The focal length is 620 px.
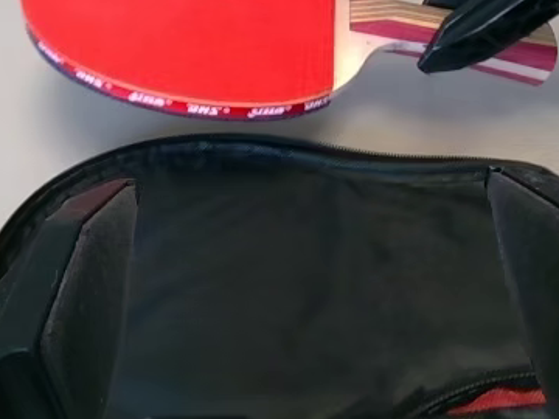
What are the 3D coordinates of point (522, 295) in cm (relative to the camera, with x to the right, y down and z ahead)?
(4.1, 1.5, 10.5)

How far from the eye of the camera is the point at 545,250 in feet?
0.319

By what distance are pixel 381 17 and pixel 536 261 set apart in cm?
25.1

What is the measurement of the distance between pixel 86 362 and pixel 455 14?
0.279m

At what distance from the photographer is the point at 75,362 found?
0.087m

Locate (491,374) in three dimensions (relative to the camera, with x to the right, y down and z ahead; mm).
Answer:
(82, 64, 243)

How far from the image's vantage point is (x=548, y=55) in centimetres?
31.7

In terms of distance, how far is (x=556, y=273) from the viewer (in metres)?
0.094

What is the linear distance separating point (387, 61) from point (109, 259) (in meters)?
0.308

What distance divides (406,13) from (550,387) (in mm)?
266

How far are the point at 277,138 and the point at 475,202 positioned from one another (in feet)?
0.340

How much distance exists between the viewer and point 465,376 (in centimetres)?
24.3

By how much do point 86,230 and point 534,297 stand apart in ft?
0.239

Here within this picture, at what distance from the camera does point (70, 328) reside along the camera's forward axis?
8.7 centimetres

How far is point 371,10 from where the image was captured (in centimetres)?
32.9

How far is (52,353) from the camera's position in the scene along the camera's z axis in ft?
0.260

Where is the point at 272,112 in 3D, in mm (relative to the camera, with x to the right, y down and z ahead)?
(-3, -46, 287)

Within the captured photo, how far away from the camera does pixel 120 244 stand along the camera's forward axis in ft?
0.369
